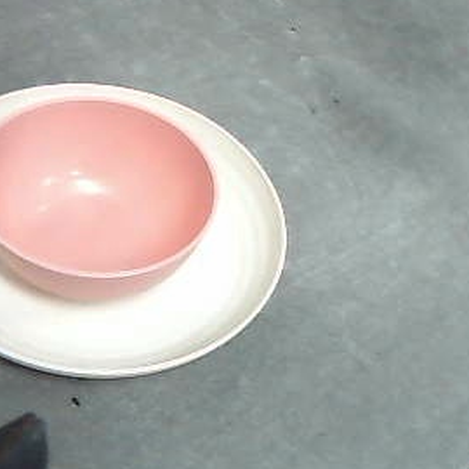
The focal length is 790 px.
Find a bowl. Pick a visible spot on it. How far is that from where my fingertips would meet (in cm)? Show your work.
Where the fingertips would meet: pixel (347, 431), depth ≈ 12.3 cm
Bowl: pixel (91, 190), depth ≈ 46.8 cm
Forward = object depth - fingertip depth = 46.8 - 12.3 = 34.5 cm
Right of the fingertips ≈ -14.9 cm
Down from the fingertips ≈ -6.1 cm
Straight-line distance = √(forward² + right² + down²) = √(34.5² + (-14.9)² + (-6.1)²) = 38.1 cm
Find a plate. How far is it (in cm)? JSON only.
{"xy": [157, 329], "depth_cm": 42.3}
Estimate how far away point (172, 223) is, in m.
0.46
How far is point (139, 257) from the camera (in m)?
0.45
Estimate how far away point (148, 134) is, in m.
0.47
